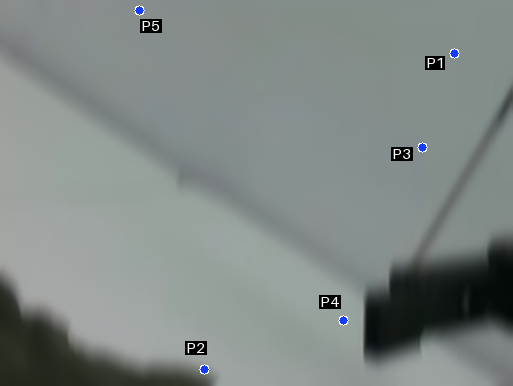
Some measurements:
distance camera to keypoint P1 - 86.1 cm
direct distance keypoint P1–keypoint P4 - 21.1 cm
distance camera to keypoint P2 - 62.8 cm
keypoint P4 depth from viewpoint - 81.1 cm
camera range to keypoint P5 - 96.5 cm
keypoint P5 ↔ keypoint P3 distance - 26.1 cm
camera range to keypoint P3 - 87.6 cm
